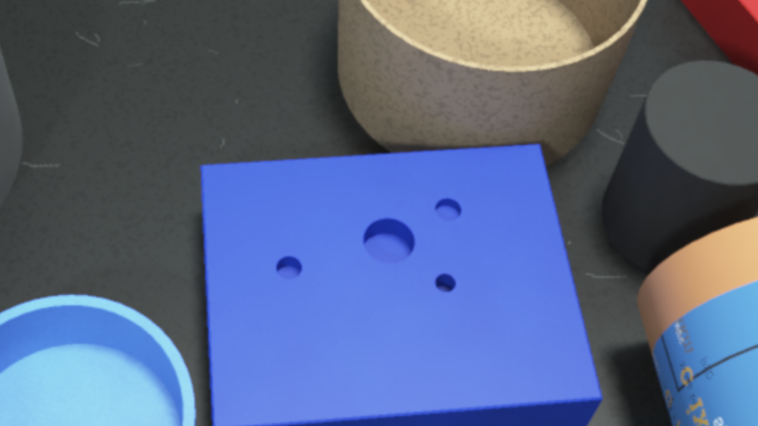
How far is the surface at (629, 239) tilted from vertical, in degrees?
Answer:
About 0°
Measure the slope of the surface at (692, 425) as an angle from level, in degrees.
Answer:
About 83°
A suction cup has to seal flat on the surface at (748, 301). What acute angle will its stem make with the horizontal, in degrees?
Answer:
About 53°
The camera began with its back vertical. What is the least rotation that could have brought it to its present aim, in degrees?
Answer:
About 59°
